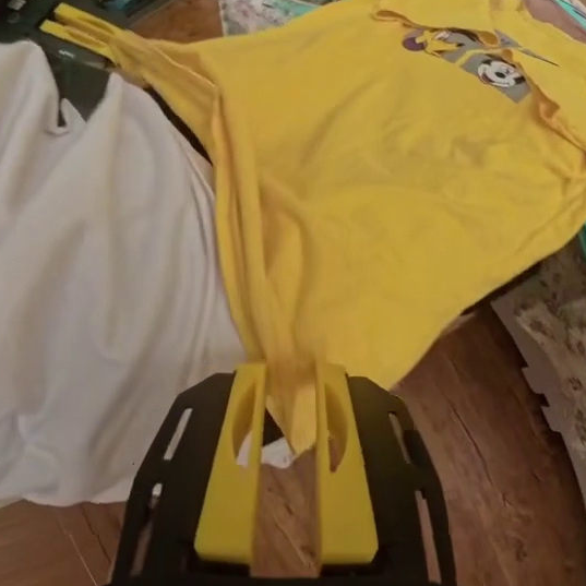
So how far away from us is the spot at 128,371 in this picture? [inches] Estimated at 5.5 inches.
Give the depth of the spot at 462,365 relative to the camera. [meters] 0.674 meters, roughly.
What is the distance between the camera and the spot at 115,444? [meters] Roughly 0.143 meters from the viewpoint.
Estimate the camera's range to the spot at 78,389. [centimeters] It's about 12.6 centimeters away.
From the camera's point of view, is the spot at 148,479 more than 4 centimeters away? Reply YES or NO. YES.
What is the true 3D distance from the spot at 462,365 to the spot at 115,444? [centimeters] ~74.8 centimeters
